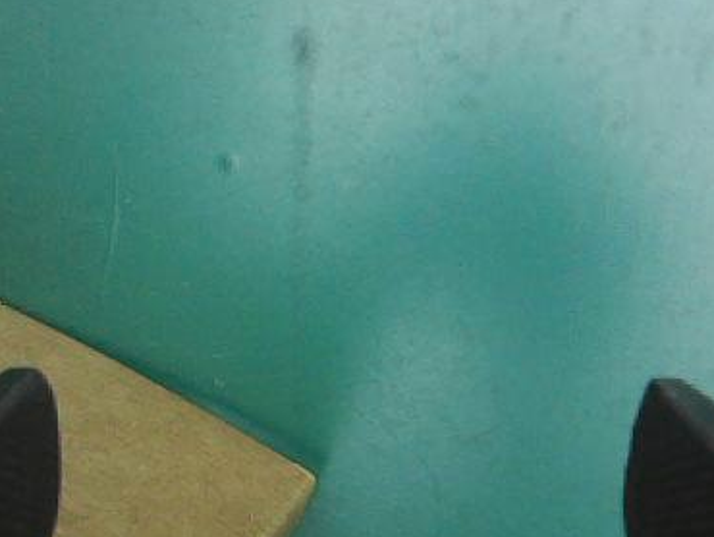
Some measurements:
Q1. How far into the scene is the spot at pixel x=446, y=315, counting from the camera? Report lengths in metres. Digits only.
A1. 0.251

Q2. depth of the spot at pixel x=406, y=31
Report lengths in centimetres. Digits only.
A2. 24.1

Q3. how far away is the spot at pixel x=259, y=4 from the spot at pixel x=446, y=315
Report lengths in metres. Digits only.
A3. 0.095

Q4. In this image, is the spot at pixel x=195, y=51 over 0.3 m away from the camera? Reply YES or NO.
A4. NO.

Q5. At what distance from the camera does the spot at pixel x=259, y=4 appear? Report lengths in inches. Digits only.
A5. 9.7

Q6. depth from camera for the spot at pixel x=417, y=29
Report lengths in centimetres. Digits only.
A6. 24.0

